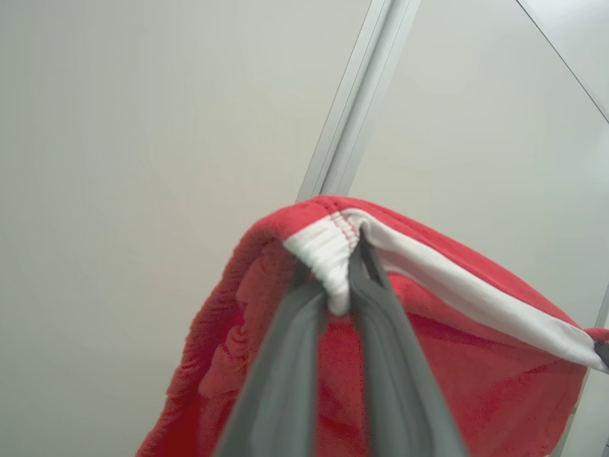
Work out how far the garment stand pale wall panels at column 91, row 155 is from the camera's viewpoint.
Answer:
Its depth is about 0.316 m.
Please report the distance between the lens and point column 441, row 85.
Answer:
It's about 0.464 m away.
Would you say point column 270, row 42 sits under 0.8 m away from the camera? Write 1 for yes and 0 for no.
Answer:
1
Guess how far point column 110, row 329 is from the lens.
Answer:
0.332 m from the camera.
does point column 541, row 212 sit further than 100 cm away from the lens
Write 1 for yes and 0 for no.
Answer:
0
